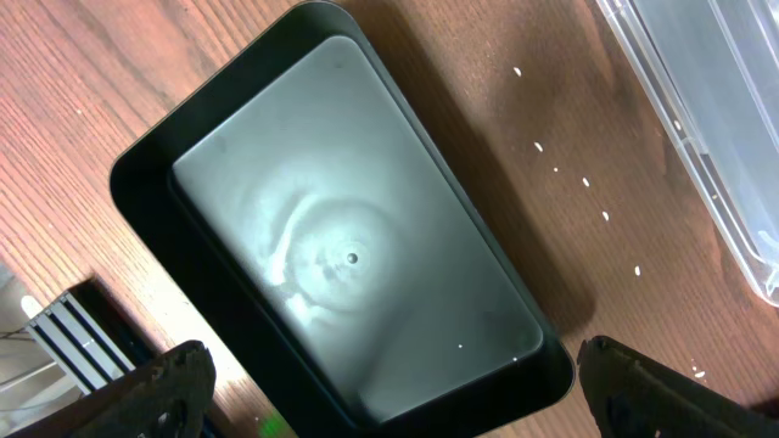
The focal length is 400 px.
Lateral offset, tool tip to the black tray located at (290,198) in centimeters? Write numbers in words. Seven centimetres left
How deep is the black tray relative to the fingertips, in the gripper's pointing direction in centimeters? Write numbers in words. Eighteen centimetres
